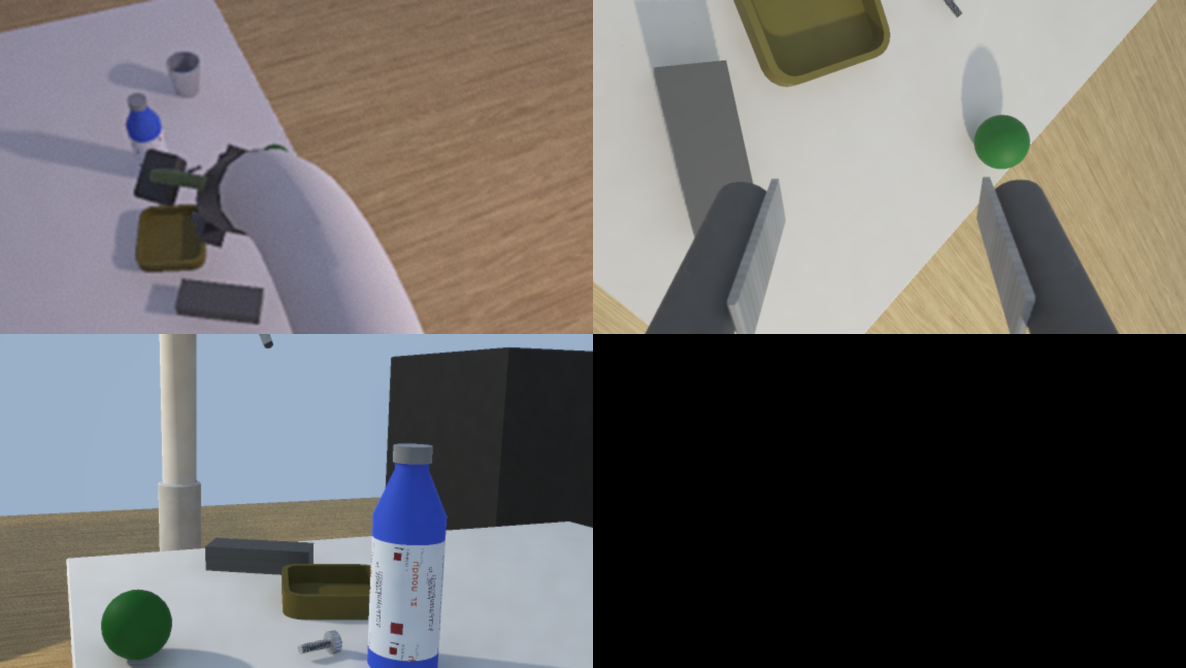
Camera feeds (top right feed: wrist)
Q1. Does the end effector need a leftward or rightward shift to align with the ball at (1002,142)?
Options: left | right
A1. right

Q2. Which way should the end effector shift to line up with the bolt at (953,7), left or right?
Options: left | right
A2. right

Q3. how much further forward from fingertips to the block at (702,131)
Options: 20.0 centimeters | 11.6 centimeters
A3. 20.0 centimeters

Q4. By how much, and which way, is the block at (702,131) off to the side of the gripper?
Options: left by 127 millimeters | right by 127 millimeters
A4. left by 127 millimeters

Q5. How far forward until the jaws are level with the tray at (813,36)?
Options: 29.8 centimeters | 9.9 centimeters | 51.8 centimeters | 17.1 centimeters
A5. 29.8 centimeters

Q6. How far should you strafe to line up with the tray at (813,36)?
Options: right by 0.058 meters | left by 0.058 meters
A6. left by 0.058 meters

